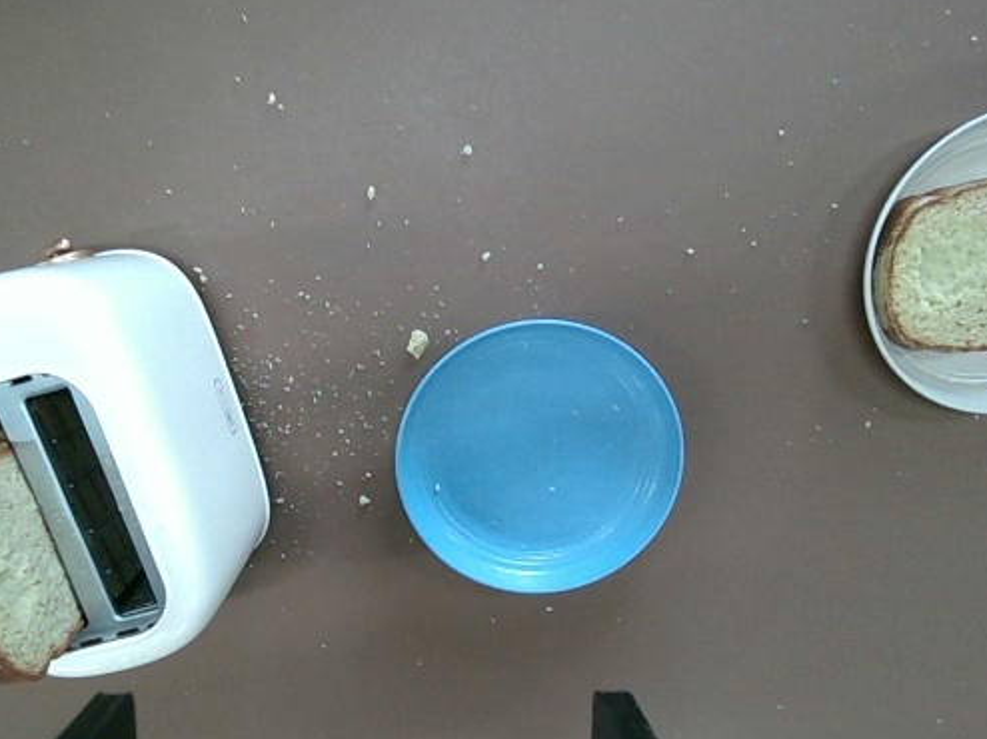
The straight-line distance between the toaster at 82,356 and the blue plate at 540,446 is 30.7 centimetres.
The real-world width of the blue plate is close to 19.6 centimetres.
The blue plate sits 54.8 centimetres from the camera.
